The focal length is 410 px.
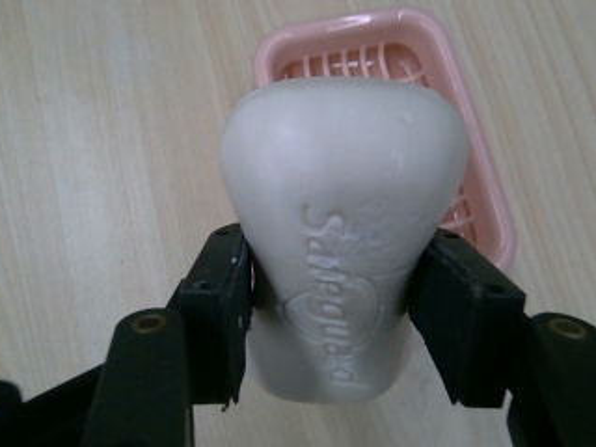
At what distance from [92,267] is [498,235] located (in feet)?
0.556

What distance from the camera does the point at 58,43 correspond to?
192 millimetres

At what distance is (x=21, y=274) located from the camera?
0.563 ft

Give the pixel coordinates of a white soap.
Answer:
(345, 243)

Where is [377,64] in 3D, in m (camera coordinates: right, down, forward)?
(0.034, -0.070, 0.177)

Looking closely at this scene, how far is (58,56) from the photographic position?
191 mm

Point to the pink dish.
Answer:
(474,176)

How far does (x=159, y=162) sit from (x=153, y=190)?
1.3 cm

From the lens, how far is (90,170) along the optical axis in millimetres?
182

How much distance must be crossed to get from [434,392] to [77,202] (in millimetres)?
179

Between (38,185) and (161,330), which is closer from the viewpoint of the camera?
(161,330)

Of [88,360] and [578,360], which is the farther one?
[88,360]

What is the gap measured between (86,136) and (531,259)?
21.5cm

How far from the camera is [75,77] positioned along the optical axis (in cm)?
19.0

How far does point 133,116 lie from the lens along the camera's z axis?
0.188m

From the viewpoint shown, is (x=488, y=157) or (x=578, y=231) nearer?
(x=488, y=157)

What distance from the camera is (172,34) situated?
19.7cm

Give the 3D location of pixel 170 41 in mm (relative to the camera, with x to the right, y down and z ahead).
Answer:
(-63, -89, 197)

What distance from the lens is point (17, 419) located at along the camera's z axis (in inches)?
2.15
